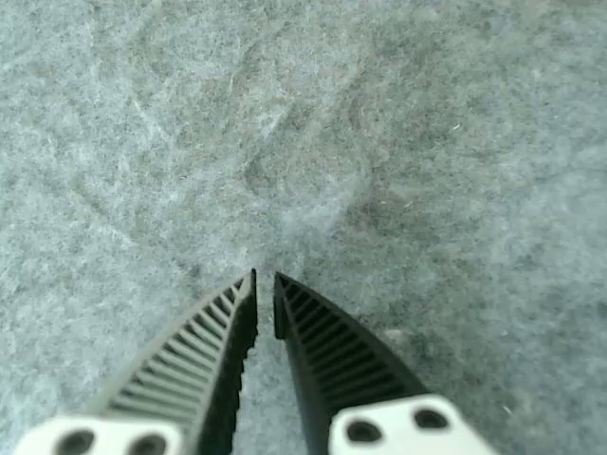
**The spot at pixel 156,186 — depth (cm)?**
15.7

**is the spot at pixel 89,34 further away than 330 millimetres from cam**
No.

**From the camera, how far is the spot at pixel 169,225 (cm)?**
15.4

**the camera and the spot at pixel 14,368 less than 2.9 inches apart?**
No.

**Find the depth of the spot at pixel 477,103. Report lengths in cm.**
14.8

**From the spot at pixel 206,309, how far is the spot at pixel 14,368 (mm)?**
89

